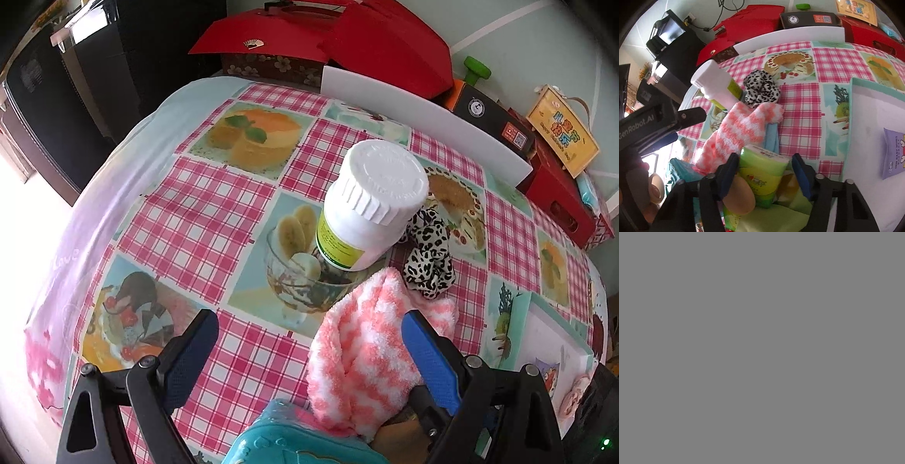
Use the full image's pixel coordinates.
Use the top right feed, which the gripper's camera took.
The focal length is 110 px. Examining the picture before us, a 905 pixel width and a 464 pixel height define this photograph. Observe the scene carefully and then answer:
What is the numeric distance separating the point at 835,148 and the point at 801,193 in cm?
6.7

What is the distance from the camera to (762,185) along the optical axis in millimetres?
96

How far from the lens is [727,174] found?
84 millimetres

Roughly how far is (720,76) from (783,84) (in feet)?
0.357

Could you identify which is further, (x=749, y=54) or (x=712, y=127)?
(x=749, y=54)

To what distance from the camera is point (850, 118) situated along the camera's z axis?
0.315 ft

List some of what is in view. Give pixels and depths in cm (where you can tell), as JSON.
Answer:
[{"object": "white pill bottle", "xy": [715, 85], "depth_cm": 14.8}, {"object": "white tray", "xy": [872, 124]}, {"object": "green tissue pack", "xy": [762, 175], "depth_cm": 9.6}, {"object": "pink-and-white fuzzy sock", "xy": [740, 130], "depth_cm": 13.1}, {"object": "purple packet", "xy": [892, 151]}, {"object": "leopard-print scrunchie", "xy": [761, 89], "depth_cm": 16.4}]

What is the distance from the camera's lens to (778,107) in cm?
14.3

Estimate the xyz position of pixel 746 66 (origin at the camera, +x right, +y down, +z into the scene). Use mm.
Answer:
(-48, -159, 262)

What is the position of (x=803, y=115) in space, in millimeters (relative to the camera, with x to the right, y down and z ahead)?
(56, -14, 148)

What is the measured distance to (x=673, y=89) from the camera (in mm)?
595

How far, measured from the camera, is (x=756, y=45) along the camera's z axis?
1.051 ft

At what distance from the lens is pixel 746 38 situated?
30.8 centimetres

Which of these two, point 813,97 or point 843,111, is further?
point 813,97

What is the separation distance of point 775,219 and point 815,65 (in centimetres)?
25.7

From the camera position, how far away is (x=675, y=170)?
0.088 m

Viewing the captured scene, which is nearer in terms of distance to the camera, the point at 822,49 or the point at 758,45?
the point at 822,49

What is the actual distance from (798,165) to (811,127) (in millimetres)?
63
